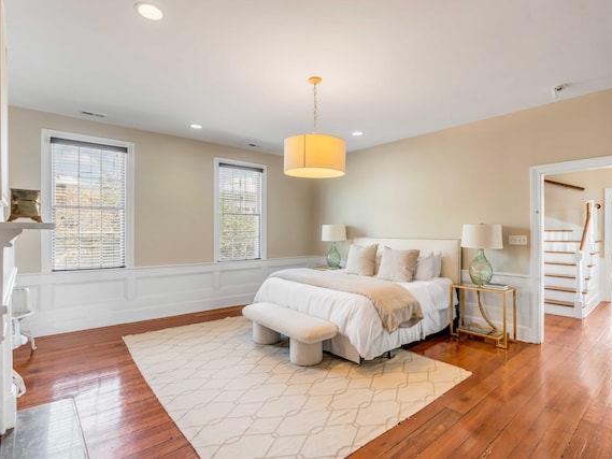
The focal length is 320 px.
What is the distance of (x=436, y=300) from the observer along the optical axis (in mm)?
3734

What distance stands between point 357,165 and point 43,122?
444cm

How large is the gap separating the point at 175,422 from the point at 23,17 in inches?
115

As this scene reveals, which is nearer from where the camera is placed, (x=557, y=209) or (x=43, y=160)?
(x=43, y=160)

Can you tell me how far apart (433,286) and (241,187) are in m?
3.56

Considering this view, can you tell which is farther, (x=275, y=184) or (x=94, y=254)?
(x=275, y=184)

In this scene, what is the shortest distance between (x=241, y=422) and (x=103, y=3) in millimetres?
2879

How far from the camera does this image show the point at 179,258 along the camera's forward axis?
195 inches

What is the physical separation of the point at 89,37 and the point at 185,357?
291 cm

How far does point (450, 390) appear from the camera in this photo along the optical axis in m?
2.57

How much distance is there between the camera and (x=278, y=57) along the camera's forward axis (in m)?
2.63

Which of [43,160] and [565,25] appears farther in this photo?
[43,160]

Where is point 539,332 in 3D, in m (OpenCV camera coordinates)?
(2.67, 1.18, 3.58)

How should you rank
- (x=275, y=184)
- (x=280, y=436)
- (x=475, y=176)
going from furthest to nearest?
(x=275, y=184)
(x=475, y=176)
(x=280, y=436)

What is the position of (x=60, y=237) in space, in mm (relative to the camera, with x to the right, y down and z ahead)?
(-3099, 95, 4122)

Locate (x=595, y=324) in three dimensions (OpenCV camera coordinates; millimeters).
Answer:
(3955, 1293, 4257)

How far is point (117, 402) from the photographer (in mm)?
2480

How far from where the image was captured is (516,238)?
3744 mm

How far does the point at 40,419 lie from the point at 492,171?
4.97 metres

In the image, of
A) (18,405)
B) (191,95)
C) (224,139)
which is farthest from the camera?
(224,139)

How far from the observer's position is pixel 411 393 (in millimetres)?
2528

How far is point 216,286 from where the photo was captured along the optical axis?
530 cm

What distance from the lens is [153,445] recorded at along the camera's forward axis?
199cm
